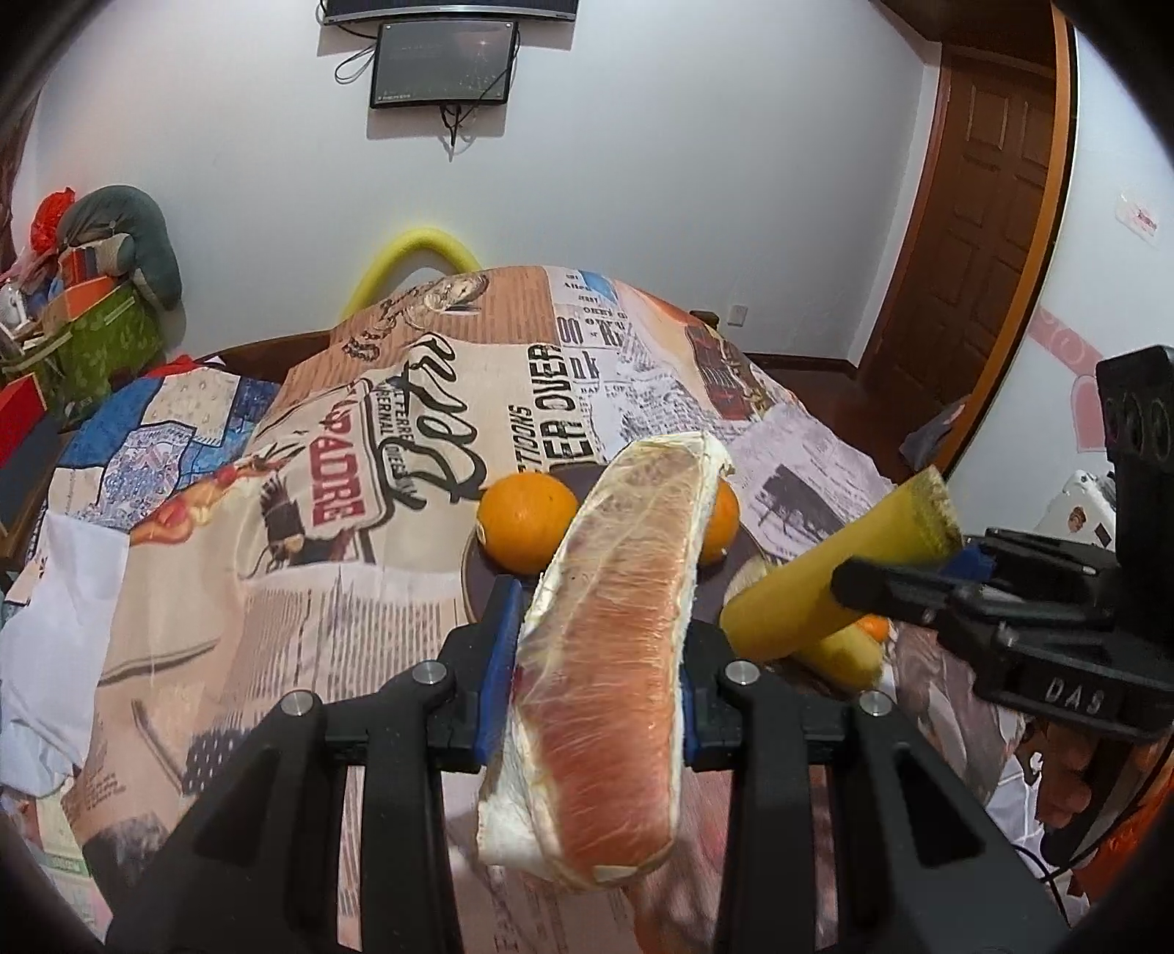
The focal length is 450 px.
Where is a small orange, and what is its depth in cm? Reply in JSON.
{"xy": [527, 511], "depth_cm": 24.6}
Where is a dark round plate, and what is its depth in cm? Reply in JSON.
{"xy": [478, 571], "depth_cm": 24.9}
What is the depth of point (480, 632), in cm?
9.3
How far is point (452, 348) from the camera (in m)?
0.48
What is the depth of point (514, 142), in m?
1.09
